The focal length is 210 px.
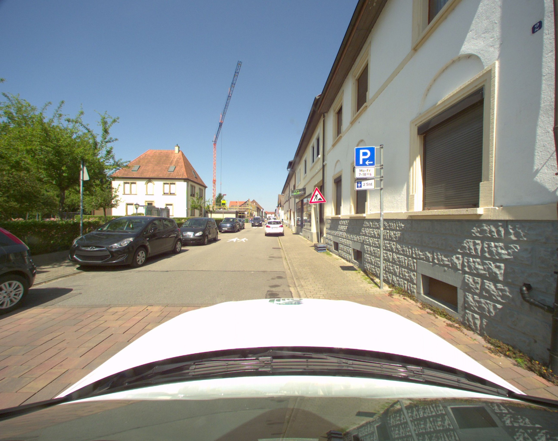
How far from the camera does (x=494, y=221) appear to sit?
8.07 feet

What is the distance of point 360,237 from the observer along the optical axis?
6076 millimetres

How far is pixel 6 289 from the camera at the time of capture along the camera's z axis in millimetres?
3307

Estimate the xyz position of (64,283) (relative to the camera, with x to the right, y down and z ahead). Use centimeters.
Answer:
(-514, 149, 492)

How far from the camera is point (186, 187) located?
34508mm

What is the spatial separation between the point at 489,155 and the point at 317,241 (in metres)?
11.0

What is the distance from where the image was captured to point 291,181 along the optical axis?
2973cm

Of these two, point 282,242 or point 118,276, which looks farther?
point 282,242

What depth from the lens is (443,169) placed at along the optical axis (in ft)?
11.1

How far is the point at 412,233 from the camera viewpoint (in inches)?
154

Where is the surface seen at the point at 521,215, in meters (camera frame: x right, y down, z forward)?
(2.49, -0.04, 2.18)

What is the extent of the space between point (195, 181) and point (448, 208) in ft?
130

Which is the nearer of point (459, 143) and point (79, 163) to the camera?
point (459, 143)

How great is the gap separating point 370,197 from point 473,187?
9.36 feet

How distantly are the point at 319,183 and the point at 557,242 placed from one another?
10.5 m

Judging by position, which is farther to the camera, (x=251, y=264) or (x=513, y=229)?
(x=251, y=264)

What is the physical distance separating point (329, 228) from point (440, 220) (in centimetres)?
629

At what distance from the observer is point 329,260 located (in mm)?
7420

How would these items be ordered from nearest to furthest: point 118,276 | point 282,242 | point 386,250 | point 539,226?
point 539,226, point 386,250, point 118,276, point 282,242

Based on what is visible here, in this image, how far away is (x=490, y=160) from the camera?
2544mm

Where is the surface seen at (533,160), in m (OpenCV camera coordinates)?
(2.56, -0.59, 2.13)

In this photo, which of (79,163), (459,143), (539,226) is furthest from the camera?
(79,163)

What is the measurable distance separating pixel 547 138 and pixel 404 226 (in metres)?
2.37
